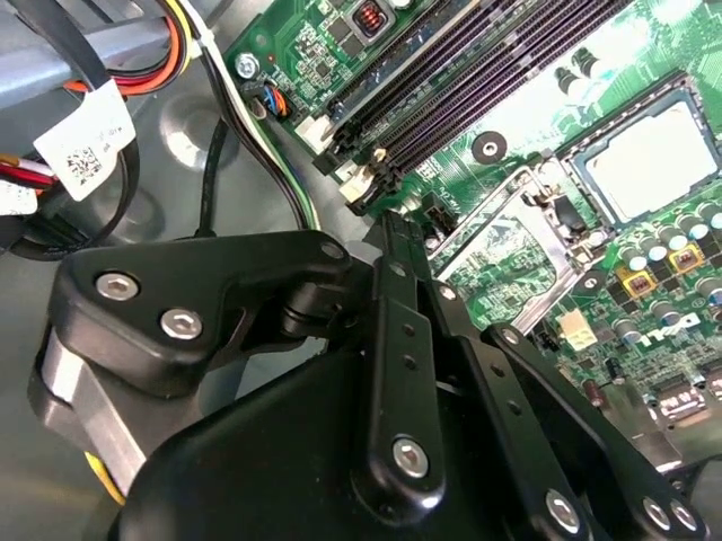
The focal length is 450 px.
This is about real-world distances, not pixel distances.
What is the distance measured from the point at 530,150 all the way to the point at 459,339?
0.087 m

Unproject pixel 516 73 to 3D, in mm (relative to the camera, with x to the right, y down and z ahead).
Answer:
(48, -60, 136)

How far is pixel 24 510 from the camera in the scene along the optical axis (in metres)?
0.137

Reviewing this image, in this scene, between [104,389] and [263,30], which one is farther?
[263,30]

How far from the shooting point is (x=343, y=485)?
0.205ft

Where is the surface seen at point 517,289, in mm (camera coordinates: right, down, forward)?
(67, 9, 190)

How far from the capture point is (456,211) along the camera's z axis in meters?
0.170

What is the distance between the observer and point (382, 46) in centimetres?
13.8

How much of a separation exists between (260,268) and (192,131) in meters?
0.100

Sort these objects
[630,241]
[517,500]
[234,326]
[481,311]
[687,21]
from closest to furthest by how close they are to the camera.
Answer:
1. [517,500]
2. [234,326]
3. [687,21]
4. [630,241]
5. [481,311]

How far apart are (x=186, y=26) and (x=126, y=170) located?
49mm

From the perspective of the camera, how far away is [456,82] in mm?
140

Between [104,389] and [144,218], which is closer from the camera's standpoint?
[104,389]

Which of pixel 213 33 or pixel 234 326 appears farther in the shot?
pixel 213 33

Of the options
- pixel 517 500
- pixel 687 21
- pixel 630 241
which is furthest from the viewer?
pixel 630 241

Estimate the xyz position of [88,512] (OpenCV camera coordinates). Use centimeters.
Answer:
(-9.0, 8.1, 14.7)

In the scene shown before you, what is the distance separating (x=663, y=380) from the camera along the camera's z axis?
21.5cm

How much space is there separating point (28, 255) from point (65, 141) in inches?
2.32

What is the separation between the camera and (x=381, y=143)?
0.151 m

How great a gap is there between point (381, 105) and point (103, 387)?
0.113 metres

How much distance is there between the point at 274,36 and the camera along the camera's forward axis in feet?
0.457

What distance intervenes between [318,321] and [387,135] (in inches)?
2.82

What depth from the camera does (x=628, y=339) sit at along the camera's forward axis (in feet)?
0.623
